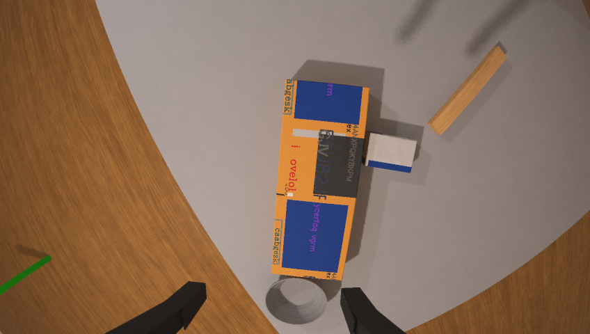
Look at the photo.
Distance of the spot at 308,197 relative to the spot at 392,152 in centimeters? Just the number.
10
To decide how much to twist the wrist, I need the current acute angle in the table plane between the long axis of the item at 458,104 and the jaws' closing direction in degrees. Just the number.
48
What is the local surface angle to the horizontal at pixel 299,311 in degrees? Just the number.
51
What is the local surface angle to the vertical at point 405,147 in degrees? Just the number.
90
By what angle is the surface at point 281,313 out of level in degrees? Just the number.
60
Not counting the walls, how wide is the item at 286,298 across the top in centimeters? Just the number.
8
